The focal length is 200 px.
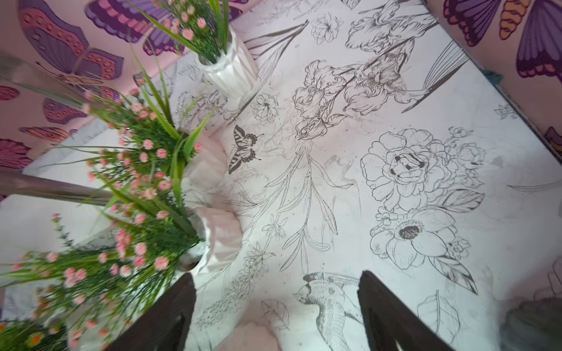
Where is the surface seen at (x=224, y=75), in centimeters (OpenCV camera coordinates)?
(-9.0, -15.9, 34.6)

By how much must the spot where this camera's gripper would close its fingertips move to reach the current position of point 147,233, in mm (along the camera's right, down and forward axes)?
(-135, 9, 111)

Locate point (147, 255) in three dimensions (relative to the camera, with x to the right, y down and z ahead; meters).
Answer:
(-0.130, 0.079, 0.201)

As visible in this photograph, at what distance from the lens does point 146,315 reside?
0.07m

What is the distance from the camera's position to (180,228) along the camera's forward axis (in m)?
0.23

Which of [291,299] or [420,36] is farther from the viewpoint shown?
[420,36]

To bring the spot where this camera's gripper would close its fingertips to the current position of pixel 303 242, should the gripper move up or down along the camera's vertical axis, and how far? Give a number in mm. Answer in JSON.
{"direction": "down", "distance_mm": 46}

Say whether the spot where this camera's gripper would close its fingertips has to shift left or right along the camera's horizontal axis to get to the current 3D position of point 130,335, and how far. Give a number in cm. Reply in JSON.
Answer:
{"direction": "left", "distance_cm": 4.6}

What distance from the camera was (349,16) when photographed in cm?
35.6

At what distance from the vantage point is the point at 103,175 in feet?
0.76

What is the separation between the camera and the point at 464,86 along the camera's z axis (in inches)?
10.59

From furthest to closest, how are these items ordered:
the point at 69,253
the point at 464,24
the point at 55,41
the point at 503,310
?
the point at 55,41
the point at 464,24
the point at 69,253
the point at 503,310

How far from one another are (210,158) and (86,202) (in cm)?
17.8

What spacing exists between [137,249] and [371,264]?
0.27 metres

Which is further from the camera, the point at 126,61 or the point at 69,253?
the point at 126,61

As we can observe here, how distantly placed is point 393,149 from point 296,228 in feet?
0.58

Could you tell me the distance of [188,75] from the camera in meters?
0.48

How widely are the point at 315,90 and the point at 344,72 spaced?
0.177 ft

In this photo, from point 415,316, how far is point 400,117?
11.18 inches

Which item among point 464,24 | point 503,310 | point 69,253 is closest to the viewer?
point 503,310

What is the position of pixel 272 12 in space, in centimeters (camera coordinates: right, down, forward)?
(-0.8, -32.0, 42.5)

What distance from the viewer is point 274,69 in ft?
1.27

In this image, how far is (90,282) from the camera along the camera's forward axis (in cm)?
23.8

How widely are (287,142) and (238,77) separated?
5.62 inches

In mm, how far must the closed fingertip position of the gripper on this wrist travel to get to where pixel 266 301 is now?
235

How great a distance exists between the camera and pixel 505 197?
228 mm

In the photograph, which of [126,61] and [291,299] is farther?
[126,61]
